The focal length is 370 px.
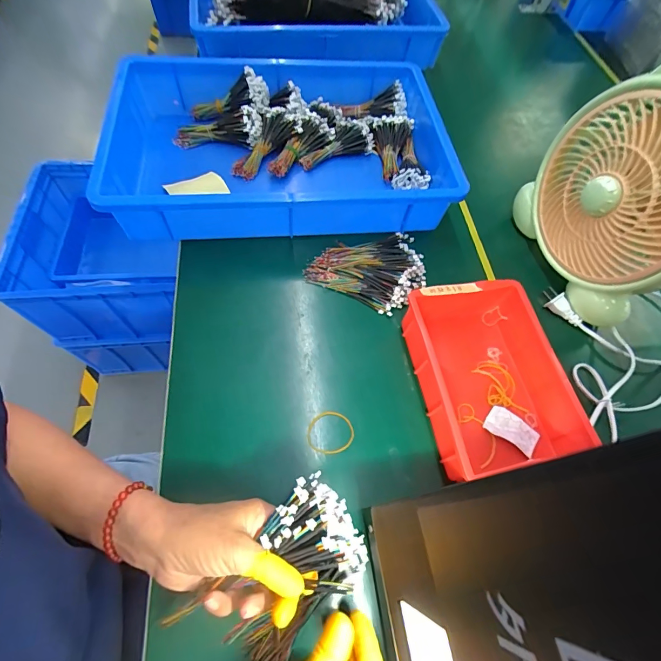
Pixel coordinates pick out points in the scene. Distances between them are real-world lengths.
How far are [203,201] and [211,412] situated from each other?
231 mm

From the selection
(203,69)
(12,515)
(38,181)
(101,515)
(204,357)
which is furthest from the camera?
(38,181)

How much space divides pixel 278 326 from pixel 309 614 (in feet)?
0.900

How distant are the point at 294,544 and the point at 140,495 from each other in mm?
124

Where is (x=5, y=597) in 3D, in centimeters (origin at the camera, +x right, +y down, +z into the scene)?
(-17.9, 14.7, 20.2)

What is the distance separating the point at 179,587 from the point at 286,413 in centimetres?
16.5

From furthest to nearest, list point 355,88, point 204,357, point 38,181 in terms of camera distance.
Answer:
1. point 38,181
2. point 355,88
3. point 204,357

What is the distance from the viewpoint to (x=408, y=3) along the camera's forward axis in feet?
2.441

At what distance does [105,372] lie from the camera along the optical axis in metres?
1.131

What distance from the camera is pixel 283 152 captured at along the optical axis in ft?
1.765

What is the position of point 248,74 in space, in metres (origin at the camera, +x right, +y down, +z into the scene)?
(-0.123, -0.386, 0.551)

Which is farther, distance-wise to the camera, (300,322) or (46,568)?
(300,322)

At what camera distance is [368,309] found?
1.486 ft

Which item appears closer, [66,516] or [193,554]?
[193,554]

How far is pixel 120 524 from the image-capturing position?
26.6 cm

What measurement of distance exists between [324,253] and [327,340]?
126 mm

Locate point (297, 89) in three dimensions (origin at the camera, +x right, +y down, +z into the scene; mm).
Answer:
(-52, -381, 579)

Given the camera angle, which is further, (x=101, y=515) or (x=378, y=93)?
(x=378, y=93)

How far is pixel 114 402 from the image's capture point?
1.177 meters

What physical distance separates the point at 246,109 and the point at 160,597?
60.8 cm

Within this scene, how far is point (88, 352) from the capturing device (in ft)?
3.331

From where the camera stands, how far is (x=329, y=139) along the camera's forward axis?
570 millimetres

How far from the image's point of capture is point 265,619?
29.3 cm
